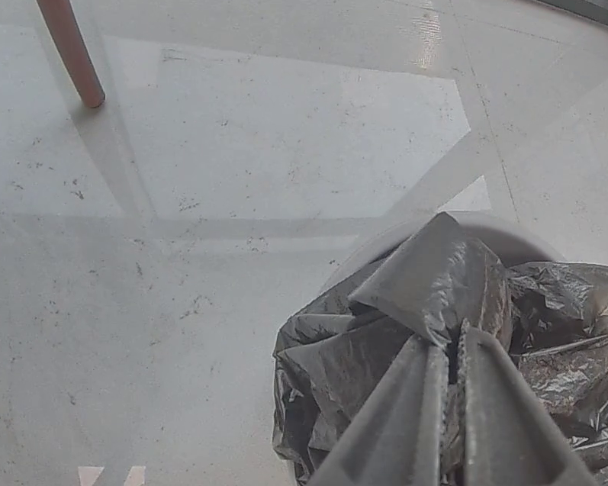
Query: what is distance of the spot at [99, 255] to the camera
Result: About 406 mm.
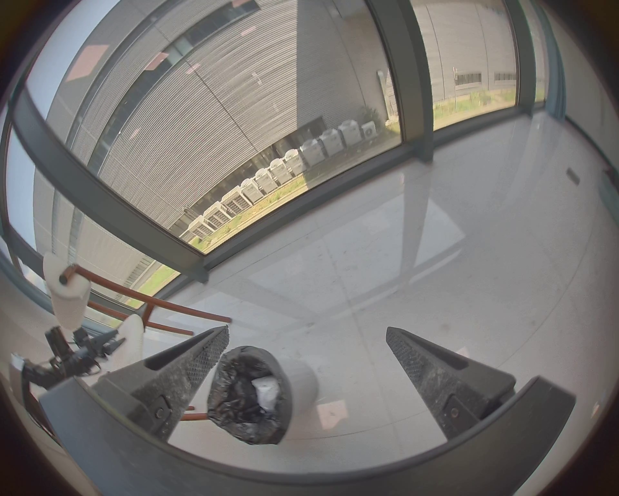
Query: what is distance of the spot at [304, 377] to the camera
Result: About 479 mm.
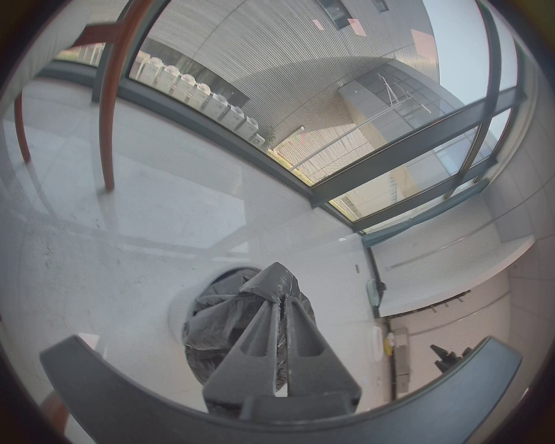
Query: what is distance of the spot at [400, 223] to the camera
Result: About 2394 mm.
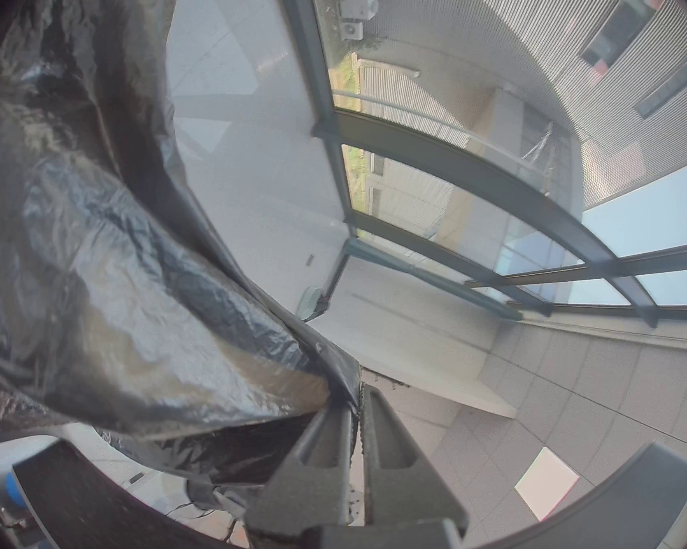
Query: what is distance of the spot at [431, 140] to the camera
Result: About 871 mm.
